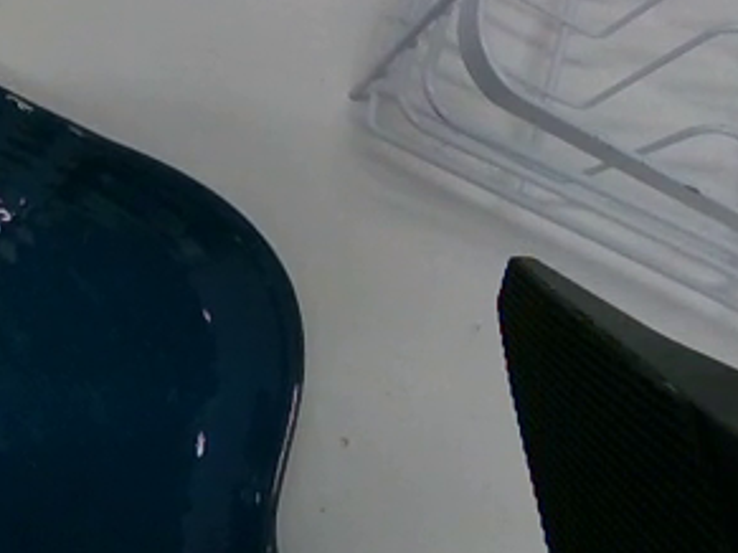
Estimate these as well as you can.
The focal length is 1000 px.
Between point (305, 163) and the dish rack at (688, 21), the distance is 18.7 cm.
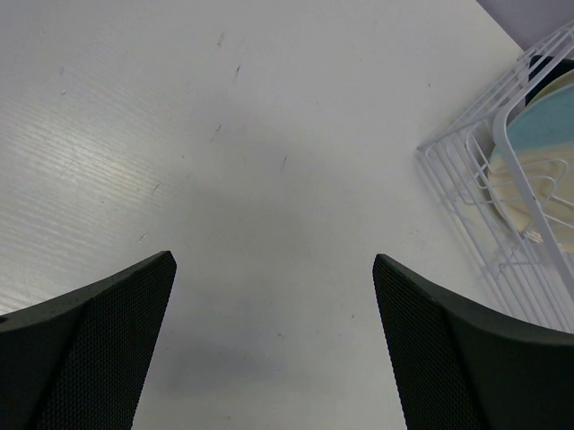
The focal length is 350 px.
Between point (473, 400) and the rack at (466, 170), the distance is 39.0 cm.
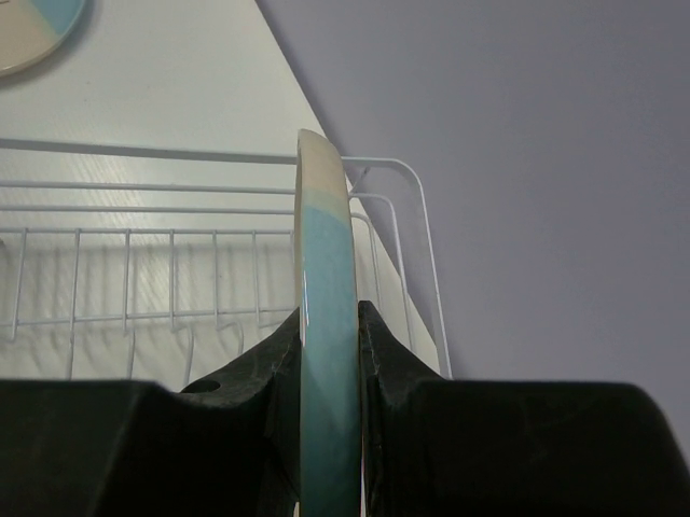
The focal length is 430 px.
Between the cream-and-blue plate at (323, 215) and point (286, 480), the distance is 6.6 cm.
